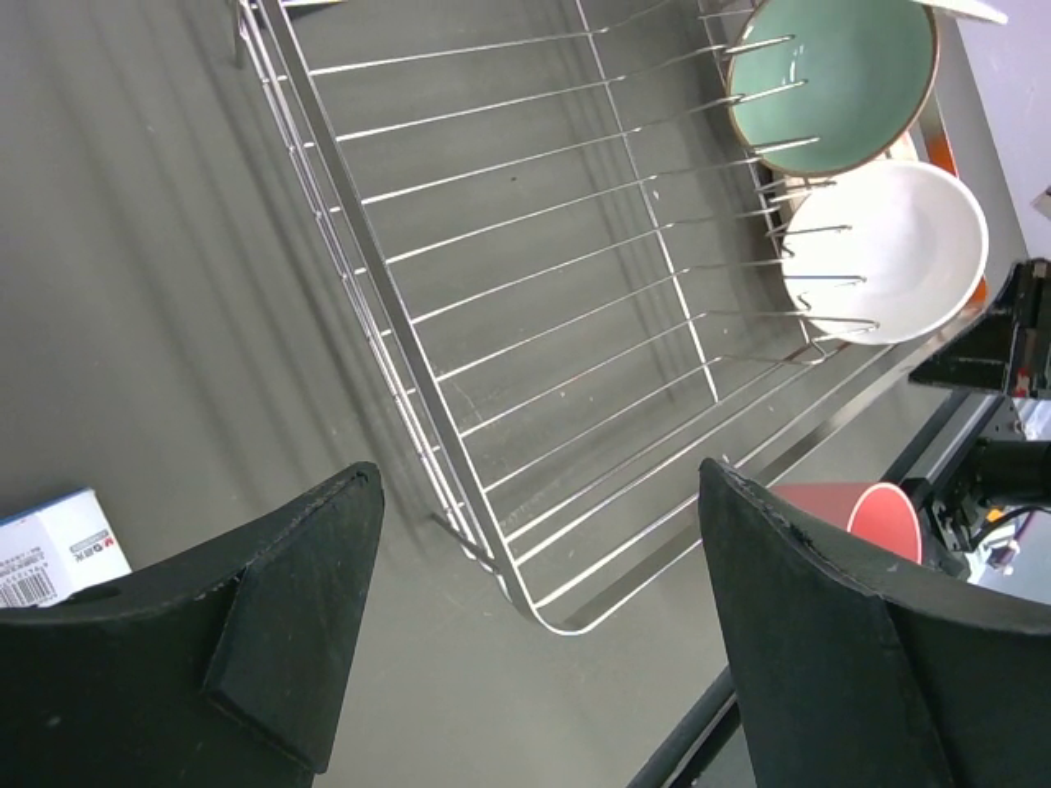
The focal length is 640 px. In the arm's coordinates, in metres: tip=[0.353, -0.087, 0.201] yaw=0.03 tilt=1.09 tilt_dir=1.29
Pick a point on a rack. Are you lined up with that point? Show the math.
Rack: at (542, 475)
Where the gripper would land if lowered vertically: (346, 480)
Gap right in the image ~ 0.111 m
Gap up in the image ~ 0.004 m
Image right, in the arm's axes = (cos(yaw), sin(yaw)) = (cos(0.03), sin(0.03)) = (1.000, 0.030)
Image up, in the arm's axes = (-sin(yaw), cos(yaw)) = (-0.030, 1.000)
Move = gap right * image right + gap up * image up = 0.111 * (1.000, 0.030) + 0.004 * (-0.030, 1.000) = (0.111, 0.007) m
New position = tip + move = (0.353, -0.087) + (0.111, 0.007) = (0.464, -0.080) m
Distance to move = sqrt(0.111**2 + 0.007**2) = 0.111 m
Lined up (within 0.02 m)? 0.111 >= 0.02, so no
